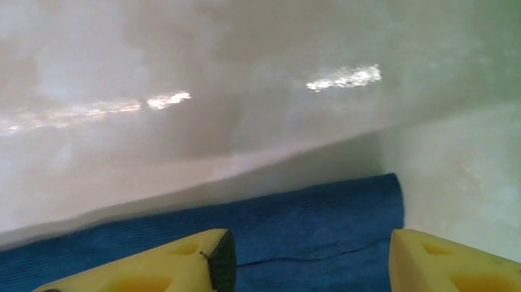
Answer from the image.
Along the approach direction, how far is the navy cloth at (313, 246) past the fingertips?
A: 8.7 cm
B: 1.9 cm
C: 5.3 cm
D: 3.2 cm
B: 1.9 cm

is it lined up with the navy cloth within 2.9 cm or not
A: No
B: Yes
B: Yes

